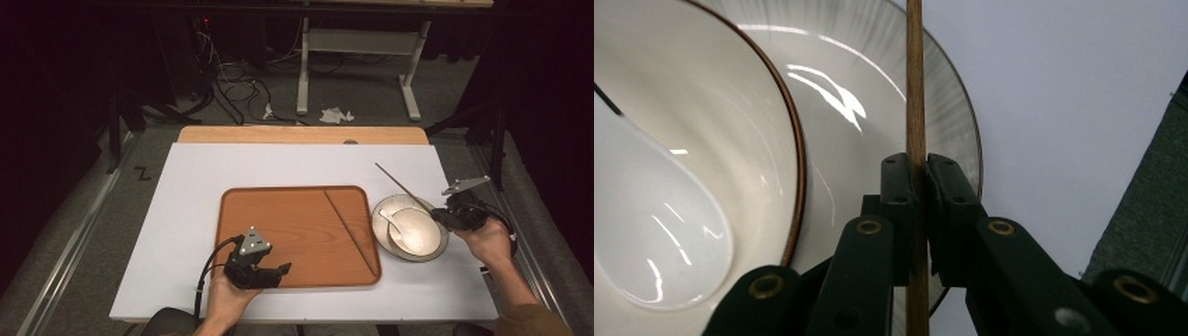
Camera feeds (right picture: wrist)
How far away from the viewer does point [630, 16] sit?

3.5 in

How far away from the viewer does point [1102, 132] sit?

6.6 in

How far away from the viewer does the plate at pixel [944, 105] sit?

5.3 in

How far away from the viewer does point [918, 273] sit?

3.5 in

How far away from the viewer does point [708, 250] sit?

4.3 in

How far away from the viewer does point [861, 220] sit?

2.9 in

